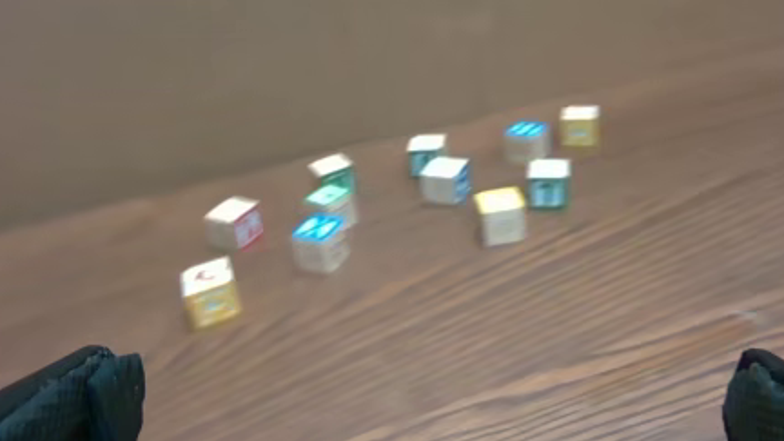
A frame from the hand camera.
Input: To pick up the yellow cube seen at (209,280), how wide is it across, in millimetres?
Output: 33 millimetres
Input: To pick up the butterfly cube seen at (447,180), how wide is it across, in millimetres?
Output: 44 millimetres
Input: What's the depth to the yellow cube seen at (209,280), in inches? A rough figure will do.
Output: 16 inches
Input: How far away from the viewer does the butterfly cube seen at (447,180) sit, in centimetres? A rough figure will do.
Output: 50 centimetres
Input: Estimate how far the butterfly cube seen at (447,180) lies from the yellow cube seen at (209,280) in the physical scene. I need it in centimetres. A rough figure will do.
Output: 21 centimetres
